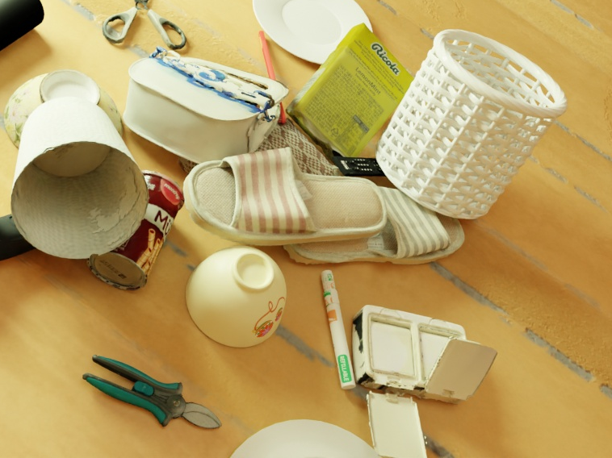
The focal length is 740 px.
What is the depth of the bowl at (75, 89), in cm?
90.9
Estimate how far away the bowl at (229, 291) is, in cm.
83.6
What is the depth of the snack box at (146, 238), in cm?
83.6
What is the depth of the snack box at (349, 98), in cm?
104.9
